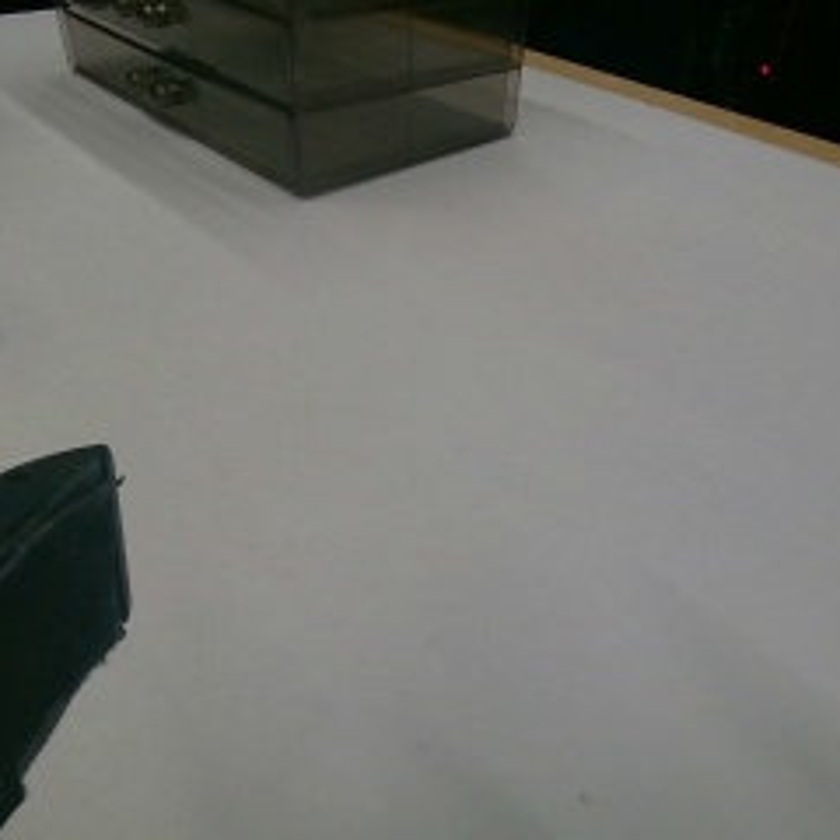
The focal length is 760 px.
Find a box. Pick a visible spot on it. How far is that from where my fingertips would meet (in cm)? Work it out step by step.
Where the fingertips would meet: pixel (489, 463), depth: about 11.2 cm
Box: pixel (334, 92), depth: about 30.3 cm
Ahead = object depth - fingertip depth = 30.3 - 11.2 = 19.1 cm
Right of the fingertips: about -4.7 cm
Down from the fingertips: about -13.7 cm
Straight-line distance = sqrt(ahead^2 + right^2 + down^2) = sqrt(19.1^2 + (-4.7)^2 + (-13.7)^2) = 24.0 cm
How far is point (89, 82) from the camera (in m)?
0.43
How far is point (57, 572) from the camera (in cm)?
7.3
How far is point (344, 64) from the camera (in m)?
0.30
